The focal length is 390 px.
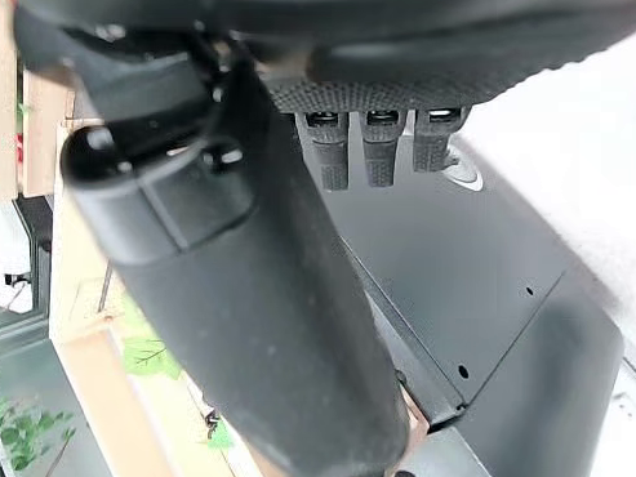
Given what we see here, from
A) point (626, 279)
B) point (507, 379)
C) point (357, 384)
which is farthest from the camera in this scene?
point (626, 279)

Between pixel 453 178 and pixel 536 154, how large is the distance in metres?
0.135

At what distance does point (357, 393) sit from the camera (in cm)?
7.3

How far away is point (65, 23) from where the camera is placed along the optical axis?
0.156 ft

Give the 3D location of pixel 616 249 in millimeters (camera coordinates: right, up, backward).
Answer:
(410, -15, -523)

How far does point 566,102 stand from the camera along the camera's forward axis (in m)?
0.517

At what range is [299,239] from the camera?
0.062 meters

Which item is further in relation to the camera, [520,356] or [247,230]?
[520,356]

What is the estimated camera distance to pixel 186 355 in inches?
2.49

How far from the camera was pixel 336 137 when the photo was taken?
0.479ft

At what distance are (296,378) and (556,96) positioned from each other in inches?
23.88

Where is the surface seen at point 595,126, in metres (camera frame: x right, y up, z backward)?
(0.371, 0.150, -0.505)

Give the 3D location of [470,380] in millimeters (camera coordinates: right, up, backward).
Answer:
(119, -112, -305)

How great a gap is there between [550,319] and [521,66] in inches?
17.77

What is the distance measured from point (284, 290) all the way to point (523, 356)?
0.369 metres

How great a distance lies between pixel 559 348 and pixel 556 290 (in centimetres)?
10.9

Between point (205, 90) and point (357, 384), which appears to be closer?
point (205, 90)

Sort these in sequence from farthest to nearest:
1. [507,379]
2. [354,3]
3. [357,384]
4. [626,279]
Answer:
[626,279]
[507,379]
[357,384]
[354,3]

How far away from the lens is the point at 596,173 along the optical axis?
51.6 cm

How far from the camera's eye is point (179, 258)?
54 mm

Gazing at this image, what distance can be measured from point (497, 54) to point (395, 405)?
0.071m

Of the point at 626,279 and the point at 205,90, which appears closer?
the point at 205,90

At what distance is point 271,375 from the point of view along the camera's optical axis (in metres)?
0.065
